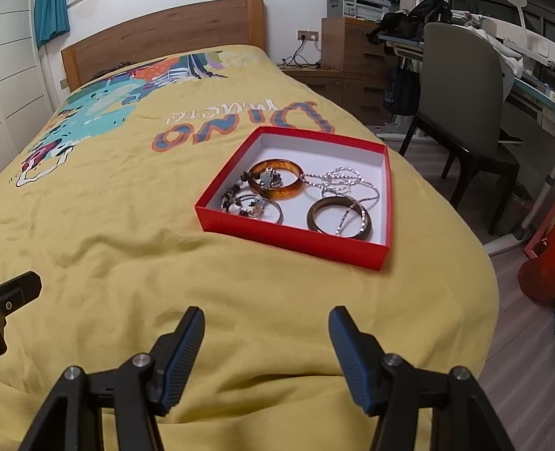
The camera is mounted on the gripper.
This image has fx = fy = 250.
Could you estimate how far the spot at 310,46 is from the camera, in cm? 162.8 centimeters.
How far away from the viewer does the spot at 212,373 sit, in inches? 6.4 inches.
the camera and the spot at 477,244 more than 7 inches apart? Yes.
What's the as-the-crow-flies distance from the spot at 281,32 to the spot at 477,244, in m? 1.973 meters.
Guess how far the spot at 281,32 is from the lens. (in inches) 59.7 inches.
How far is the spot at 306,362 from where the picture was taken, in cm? 16.2 centimeters.
